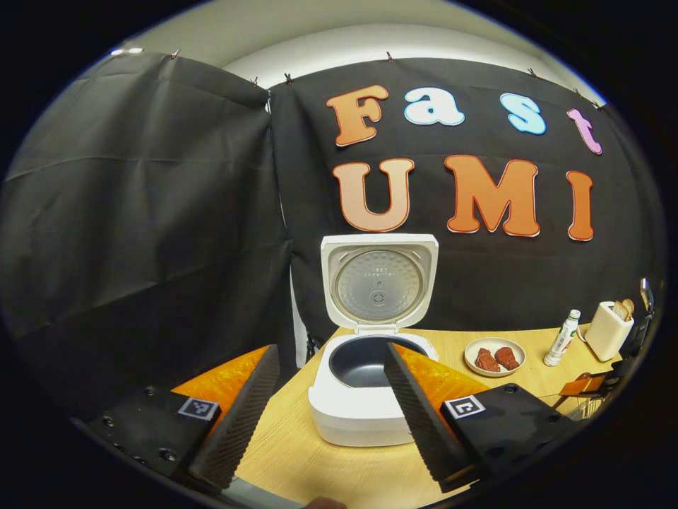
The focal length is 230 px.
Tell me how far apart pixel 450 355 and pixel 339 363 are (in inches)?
13.82

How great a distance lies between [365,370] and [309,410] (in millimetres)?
181

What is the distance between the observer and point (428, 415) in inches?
2.48

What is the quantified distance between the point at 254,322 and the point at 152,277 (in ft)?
1.599

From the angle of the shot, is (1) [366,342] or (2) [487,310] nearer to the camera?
(1) [366,342]

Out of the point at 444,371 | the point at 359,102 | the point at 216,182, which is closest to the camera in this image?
the point at 444,371

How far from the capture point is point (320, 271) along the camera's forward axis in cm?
104.1

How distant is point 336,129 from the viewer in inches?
32.98

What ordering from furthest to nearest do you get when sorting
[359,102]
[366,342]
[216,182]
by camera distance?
[359,102] → [216,182] → [366,342]

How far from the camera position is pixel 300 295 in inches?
43.14

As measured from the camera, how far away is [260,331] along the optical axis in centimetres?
88.1

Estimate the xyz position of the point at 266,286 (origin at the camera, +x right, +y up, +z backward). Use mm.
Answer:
(-307, -155, -916)

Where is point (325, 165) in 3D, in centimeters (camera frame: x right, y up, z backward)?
(-5.3, 43.7, -91.3)

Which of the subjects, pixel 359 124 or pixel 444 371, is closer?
pixel 444 371

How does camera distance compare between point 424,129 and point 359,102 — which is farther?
point 359,102

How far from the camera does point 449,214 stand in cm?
69.9

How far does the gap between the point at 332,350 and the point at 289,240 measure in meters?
0.712

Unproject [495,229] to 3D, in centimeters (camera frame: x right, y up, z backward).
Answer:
(52.8, 9.7, -62.6)

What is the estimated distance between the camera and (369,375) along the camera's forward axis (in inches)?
18.95

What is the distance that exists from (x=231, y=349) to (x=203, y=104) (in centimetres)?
108.2

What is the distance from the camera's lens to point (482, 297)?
26.86 inches

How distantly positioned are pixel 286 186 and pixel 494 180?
2.839 feet

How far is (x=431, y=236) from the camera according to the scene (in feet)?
1.396
